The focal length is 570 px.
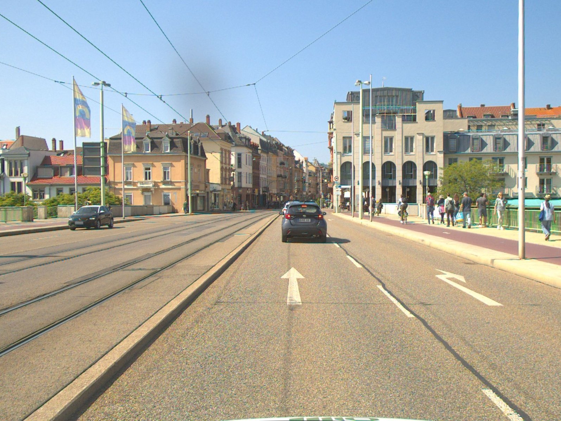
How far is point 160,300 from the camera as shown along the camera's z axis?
841 centimetres

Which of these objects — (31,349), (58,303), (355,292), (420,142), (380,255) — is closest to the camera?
(31,349)

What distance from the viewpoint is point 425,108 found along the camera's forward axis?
77.5m

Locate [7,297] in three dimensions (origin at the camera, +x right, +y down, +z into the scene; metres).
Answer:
(-4.13, 1.25, 8.76)

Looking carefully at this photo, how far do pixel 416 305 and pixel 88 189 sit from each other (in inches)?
2839

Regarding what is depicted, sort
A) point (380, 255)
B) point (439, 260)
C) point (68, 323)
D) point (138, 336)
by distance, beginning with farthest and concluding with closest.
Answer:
point (380, 255) → point (439, 260) → point (68, 323) → point (138, 336)

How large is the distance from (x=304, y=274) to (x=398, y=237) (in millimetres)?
13505

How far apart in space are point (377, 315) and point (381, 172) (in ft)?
236

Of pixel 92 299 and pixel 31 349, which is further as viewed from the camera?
pixel 92 299

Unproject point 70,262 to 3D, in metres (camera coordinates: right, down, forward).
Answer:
(-5.15, 1.21, 14.13)

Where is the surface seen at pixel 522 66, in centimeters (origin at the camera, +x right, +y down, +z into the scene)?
(579, -327, 1331)

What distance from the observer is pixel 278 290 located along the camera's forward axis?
9.81m

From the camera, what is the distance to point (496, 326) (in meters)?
7.00

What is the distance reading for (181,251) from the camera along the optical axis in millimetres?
16984

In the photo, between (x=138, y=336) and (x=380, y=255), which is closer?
(x=138, y=336)

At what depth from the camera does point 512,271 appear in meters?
12.6

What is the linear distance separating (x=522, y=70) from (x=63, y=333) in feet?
38.1

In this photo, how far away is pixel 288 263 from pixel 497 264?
16.8 ft

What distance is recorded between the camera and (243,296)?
9185mm

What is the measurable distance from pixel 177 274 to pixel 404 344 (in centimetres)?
618

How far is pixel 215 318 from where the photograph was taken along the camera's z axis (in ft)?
24.8

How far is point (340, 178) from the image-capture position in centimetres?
7489

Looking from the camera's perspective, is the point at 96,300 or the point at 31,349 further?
the point at 96,300
